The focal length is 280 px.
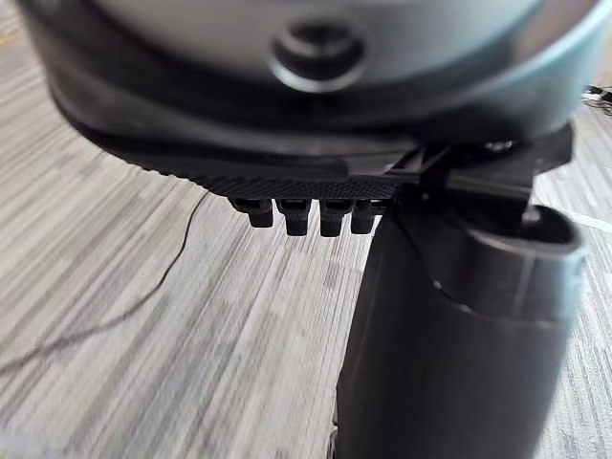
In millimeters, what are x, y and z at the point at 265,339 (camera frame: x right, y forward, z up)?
(-125, 672, -224)

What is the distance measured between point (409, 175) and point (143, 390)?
2.337ft

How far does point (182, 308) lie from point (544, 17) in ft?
2.480

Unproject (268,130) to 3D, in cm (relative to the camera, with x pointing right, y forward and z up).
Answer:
(-1.0, 5.4, 2.2)

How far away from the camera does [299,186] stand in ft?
0.244

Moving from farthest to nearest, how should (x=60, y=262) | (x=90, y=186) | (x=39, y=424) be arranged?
(x=90, y=186)
(x=60, y=262)
(x=39, y=424)

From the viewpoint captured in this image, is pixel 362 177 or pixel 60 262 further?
pixel 60 262

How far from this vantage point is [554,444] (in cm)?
65.4

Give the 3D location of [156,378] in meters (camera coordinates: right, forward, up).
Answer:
(-0.338, 0.595, -0.278)

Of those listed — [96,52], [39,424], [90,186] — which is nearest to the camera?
[96,52]

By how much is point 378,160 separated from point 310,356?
67.2 centimetres

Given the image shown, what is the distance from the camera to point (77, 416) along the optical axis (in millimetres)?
539

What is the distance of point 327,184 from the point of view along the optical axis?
70 millimetres

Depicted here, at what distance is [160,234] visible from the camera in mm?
772

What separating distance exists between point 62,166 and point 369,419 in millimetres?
1119

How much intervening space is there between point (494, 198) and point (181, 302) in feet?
2.446

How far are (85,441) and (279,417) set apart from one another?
1.185 ft

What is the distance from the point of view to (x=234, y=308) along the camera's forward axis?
2.298ft

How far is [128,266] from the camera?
0.712 metres

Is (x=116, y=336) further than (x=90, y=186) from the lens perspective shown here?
No

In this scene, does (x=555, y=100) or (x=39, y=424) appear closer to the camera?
(x=555, y=100)

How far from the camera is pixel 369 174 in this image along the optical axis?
0.203 ft

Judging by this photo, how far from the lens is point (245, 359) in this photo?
0.642 m
